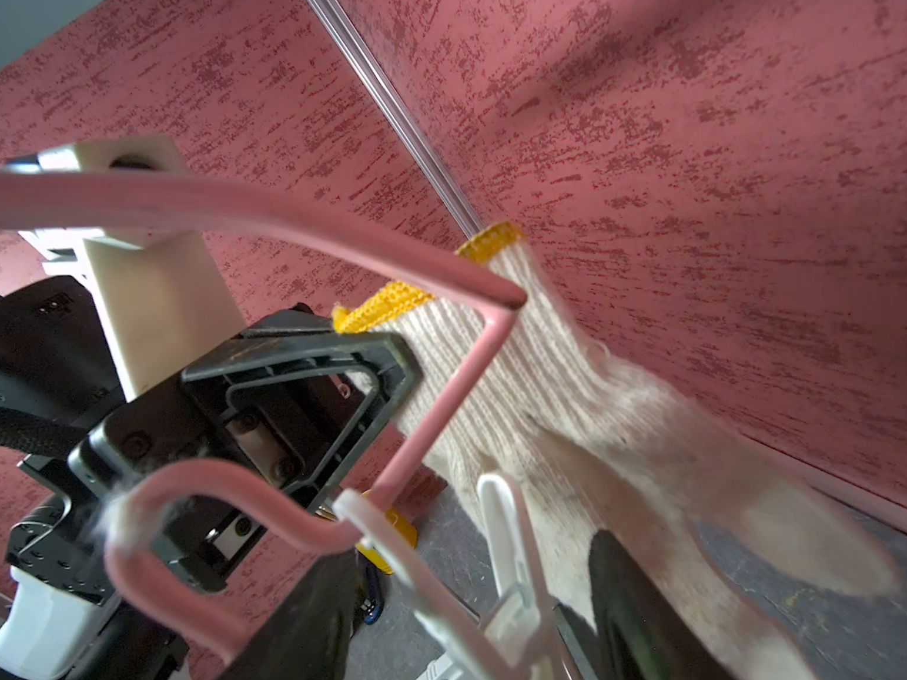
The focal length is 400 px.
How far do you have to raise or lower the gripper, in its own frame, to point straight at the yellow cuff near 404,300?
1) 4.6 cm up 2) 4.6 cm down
1
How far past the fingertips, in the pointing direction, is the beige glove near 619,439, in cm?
2.1 cm.
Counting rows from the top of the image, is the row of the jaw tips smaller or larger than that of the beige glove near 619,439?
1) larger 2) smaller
1
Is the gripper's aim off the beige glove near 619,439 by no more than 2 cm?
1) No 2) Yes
1
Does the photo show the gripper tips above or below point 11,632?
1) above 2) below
1
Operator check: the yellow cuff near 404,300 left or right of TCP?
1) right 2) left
2
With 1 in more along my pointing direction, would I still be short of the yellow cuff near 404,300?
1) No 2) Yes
2
